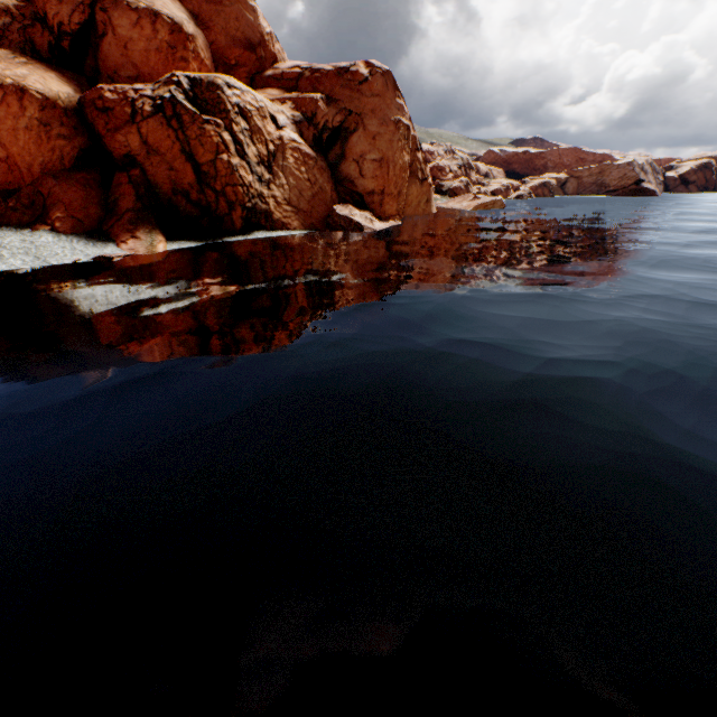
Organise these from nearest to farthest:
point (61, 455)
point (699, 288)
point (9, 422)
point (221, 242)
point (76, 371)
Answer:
point (61, 455)
point (9, 422)
point (76, 371)
point (699, 288)
point (221, 242)

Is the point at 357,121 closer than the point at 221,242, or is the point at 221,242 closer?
the point at 221,242

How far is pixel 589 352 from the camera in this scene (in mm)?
14141

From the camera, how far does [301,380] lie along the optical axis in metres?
12.5

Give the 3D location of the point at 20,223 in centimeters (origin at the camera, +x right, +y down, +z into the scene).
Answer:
(-3092, -1236, 3281)

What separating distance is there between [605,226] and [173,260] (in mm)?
48254

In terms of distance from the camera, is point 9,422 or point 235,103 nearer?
point 9,422

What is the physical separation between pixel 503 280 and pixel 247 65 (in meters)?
49.1

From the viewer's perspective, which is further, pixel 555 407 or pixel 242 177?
pixel 242 177

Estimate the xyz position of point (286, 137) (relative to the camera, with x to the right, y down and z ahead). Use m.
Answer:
(-8.69, -26.62, 43.12)

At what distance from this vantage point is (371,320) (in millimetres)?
17438

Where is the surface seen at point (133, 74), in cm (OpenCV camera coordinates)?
(-2524, -3191, 4028)

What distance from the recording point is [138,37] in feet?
128

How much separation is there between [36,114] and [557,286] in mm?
47289

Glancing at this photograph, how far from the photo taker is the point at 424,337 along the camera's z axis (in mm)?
15609

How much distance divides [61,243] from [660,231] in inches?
2404

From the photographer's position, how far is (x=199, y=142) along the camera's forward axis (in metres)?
36.8

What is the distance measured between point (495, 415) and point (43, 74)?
52.1 metres

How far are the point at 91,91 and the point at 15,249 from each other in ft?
58.2

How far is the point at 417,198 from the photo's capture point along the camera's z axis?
57062 millimetres

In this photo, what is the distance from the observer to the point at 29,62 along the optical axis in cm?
3616

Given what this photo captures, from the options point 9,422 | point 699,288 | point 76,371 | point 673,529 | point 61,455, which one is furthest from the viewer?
point 699,288

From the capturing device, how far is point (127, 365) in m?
13.6
